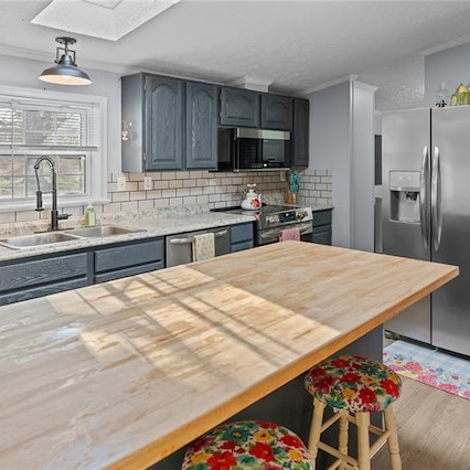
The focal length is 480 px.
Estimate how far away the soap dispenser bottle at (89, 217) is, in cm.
363.3
